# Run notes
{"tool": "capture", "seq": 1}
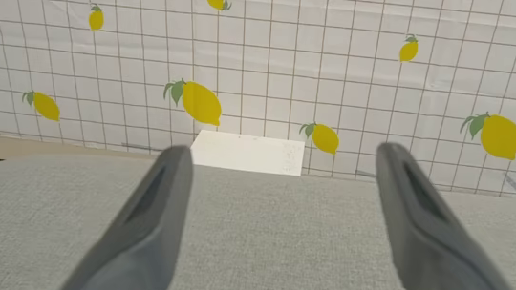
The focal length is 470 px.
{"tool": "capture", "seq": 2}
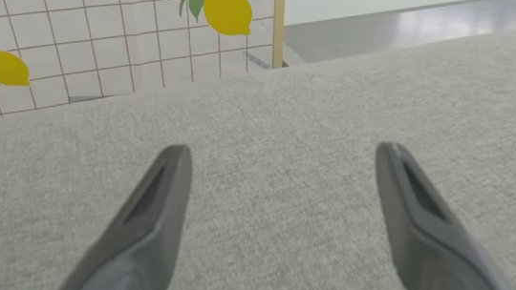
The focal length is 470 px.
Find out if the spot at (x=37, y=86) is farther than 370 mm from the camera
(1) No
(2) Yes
(2)
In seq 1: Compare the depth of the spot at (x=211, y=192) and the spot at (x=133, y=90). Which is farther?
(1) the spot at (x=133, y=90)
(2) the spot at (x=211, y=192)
(1)
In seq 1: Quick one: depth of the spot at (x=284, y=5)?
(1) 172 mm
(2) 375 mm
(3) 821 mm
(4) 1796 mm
(3)
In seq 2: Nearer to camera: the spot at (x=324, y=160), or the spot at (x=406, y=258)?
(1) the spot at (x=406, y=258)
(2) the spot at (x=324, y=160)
(1)
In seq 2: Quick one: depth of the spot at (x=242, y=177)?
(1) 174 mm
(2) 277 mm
(1)
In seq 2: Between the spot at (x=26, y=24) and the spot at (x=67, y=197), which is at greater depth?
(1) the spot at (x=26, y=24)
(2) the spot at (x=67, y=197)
(1)
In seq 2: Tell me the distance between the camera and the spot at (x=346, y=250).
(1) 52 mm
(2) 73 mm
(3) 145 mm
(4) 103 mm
(3)
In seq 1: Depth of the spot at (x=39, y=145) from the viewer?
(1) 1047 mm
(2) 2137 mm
(1)
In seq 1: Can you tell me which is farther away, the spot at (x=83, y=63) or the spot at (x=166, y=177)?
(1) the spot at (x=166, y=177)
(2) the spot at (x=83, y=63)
(2)
